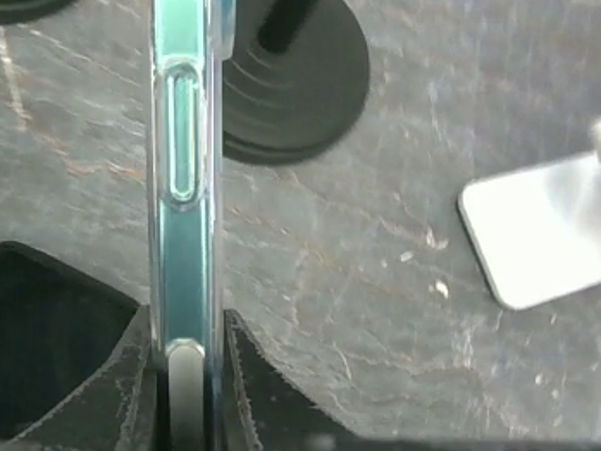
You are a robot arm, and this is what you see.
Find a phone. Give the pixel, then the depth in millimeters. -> (x=185, y=73), 87 millimetres
